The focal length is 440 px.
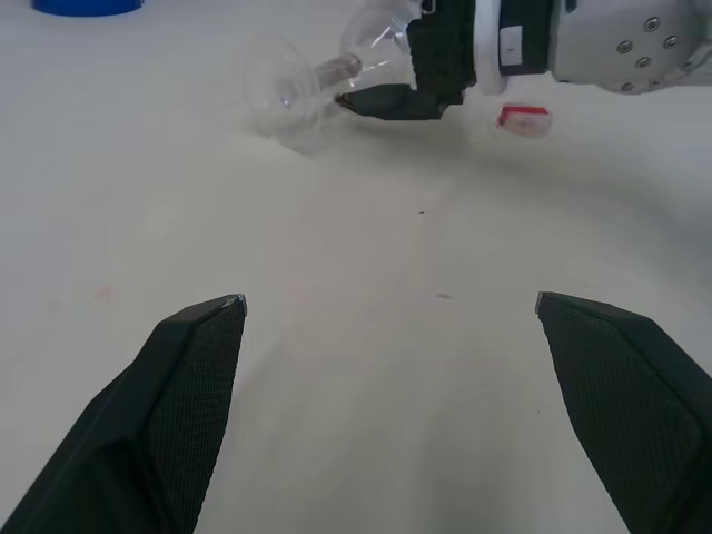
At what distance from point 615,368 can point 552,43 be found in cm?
20.3

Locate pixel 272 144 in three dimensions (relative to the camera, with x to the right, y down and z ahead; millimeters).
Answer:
(-58, -84, 295)

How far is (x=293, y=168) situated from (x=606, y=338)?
0.230 meters

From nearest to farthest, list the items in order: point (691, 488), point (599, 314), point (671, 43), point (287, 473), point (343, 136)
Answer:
point (691, 488) < point (599, 314) < point (287, 473) < point (671, 43) < point (343, 136)

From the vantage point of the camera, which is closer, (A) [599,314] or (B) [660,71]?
(A) [599,314]

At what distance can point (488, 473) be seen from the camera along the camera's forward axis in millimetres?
138

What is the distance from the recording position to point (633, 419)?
0.229 feet

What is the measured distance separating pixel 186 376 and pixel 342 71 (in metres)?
0.283

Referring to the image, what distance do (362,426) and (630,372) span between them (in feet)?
0.331

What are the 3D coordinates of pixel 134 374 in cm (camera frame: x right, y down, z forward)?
(-3.4, 1.6, 6.6)

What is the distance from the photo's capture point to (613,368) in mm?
75

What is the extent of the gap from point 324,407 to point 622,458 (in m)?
0.104

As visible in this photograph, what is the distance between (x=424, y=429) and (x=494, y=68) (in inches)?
7.48

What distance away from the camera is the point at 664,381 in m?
0.064

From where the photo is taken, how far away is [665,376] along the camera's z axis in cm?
6.4

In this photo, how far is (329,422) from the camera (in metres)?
0.154

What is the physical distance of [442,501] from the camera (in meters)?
0.135

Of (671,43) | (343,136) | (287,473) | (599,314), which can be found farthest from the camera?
(343,136)

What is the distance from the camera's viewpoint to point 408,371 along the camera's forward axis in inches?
6.68

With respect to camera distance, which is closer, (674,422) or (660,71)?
(674,422)

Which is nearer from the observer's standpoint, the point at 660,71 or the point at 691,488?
the point at 691,488

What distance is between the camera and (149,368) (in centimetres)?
6.7

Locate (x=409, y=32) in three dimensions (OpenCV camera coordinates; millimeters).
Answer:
(29, -133, 244)
